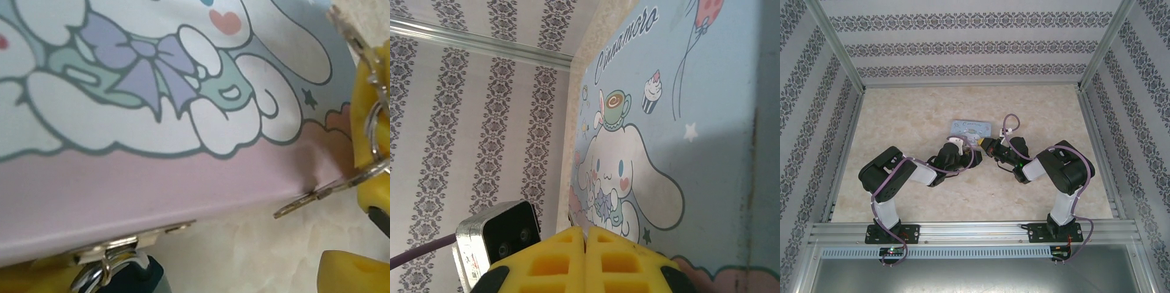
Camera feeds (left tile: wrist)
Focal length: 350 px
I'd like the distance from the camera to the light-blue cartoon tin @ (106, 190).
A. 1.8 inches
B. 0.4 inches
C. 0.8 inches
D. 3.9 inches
A
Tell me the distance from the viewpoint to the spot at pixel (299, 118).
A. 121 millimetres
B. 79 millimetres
B
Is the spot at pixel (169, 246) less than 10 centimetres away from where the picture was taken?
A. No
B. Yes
A
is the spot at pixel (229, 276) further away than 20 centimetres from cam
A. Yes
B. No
B
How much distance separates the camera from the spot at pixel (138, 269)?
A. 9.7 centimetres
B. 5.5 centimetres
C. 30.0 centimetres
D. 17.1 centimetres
A
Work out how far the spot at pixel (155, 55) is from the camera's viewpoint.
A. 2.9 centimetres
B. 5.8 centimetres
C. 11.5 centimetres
B
